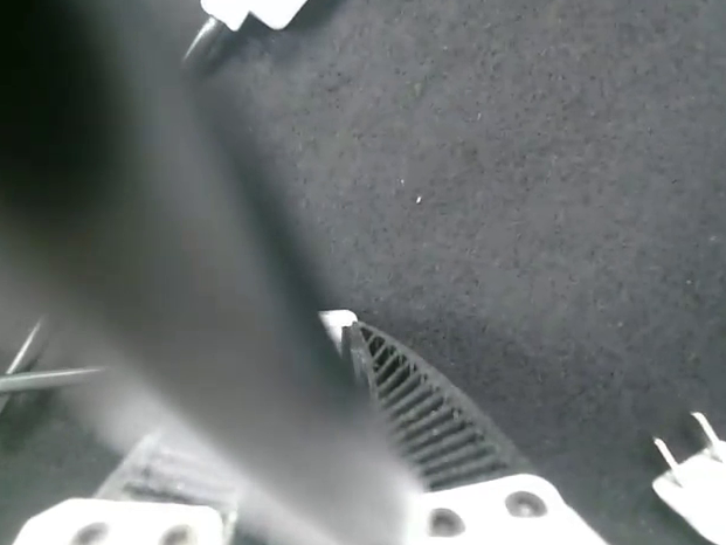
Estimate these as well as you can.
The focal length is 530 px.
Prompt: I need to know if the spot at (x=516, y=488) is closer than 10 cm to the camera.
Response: Yes

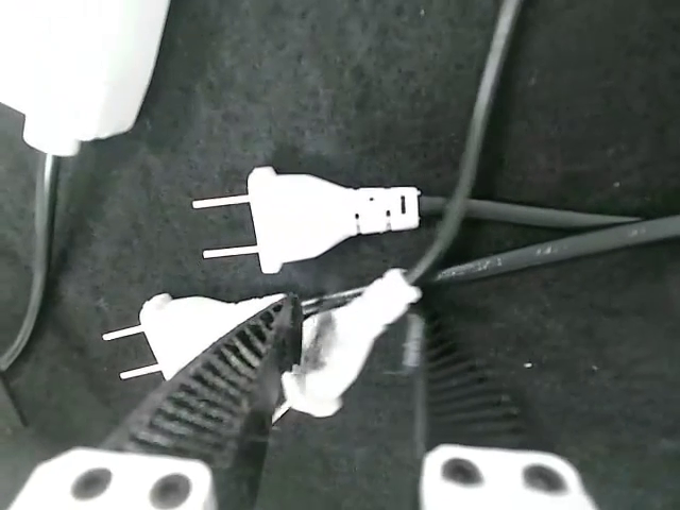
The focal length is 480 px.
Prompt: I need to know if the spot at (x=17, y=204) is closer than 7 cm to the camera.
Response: No

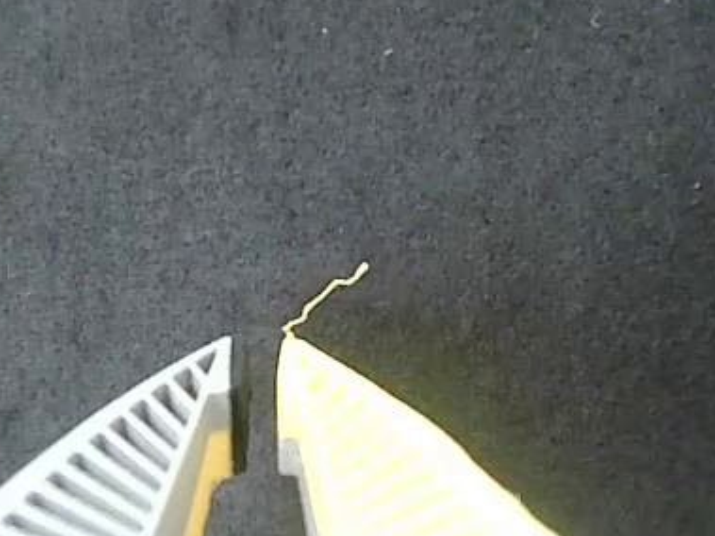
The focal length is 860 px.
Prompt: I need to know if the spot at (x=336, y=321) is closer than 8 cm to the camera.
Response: No

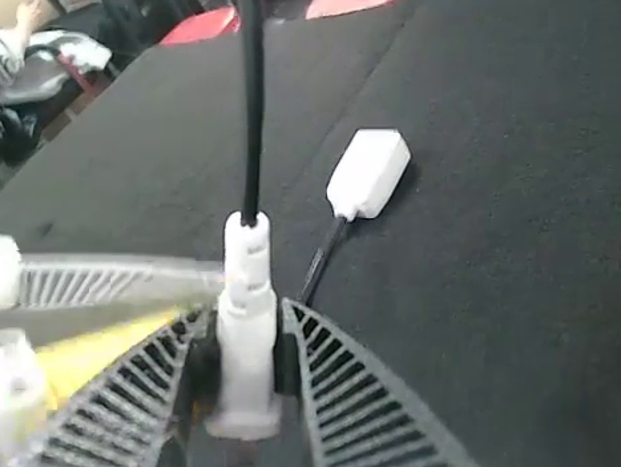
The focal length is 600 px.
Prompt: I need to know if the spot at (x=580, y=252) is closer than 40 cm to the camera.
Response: Yes

